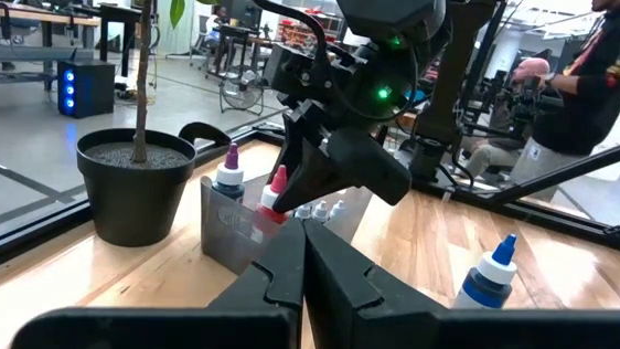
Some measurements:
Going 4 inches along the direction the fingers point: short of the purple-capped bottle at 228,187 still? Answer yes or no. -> yes
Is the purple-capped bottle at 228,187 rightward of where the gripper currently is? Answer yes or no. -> no
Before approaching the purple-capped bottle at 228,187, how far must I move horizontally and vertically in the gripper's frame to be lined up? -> left: 2.2 inches / down: 3.1 inches
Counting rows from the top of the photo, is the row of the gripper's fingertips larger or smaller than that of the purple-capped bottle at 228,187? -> larger
